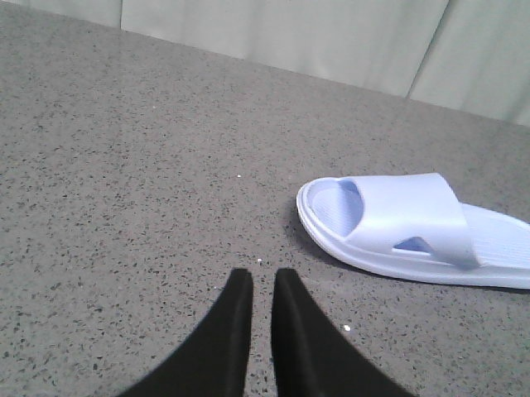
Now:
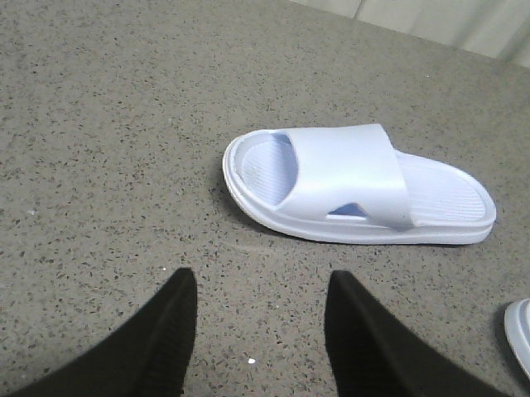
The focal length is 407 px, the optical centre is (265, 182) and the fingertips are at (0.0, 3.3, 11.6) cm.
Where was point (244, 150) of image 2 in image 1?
[314, 192]
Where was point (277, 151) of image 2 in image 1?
[342, 197]
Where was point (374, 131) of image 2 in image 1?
[434, 179]
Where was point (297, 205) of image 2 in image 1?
[364, 237]
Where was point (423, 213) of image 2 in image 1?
[488, 257]
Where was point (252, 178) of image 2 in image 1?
[322, 215]
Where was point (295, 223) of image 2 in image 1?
[362, 255]
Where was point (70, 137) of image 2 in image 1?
[172, 180]
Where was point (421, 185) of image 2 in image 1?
[483, 233]
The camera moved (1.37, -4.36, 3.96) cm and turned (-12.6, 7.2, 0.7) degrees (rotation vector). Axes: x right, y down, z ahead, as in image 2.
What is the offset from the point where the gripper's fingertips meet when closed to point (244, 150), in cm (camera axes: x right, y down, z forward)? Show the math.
Same point in image 1: (314, 192)
Lens distortion: small
With the camera's turn undone = (314, 192) rotated by (12.6, -7.2, -0.7) degrees = (262, 101)
Shift in y = 101 - 150 = -49 px
Pixels from centre = 101 - 182 = -81 px
Depth = (focal length * move down - pixels from centre * move ahead) / shift = (407 * (-4.36) - (-81) * 3.96) / (-49) = (-1774.52 - (-320.76)) / (-49) = -1453.76 / (-49) = 29.7 cm
Right of the camera = (x - centre x) * depth / focal length = (244 - 265) * 29.7 / 407 = -1.5 cm
Down from the camera = (y - centre y) * depth / focal length = (150 - 182) * 29.7 / 407 = -2.3 cm
From the fingertips = (right, down, depth) - fingertips = (-1.5, -2.3, 29.7) - (0.0, 3.3, 11.6) = (-1.5, -5.6, 18.1) cm
If I closed now, would that point be between the fingertips? no
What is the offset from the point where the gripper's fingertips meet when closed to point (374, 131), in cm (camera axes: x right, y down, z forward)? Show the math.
Same point in image 1: (434, 179)
Lens distortion: small
With the camera's turn undone = (434, 179) rotated by (12.6, -7.2, -0.7) degrees = (380, 88)
Shift in y = 88 - 131 = -43 px
Pixels from centre = 88 - 182 = -94 px
Depth = (focal length * move down - pixels from centre * move ahead) / shift = (407 * (-4.36) - (-94) * 3.96) / (-43) = (-1774.52 - (-372.24)) / (-43) = -1402.28 / (-43) = 32.6 cm
Right of the camera = (x - centre x) * depth / focal length = (374 - 265) * 32.6 / 407 = 8.7 cm
Down from the camera = (y - centre y) * depth / focal length = (131 - 182) * 32.6 / 407 = -4.1 cm
From the fingertips = (right, down, depth) - fingertips = (8.7, -4.1, 32.6) - (0.0, 3.3, 11.6) = (8.7, -7.4, 21.0) cm
If I closed now, would that point be between the fingertips? no
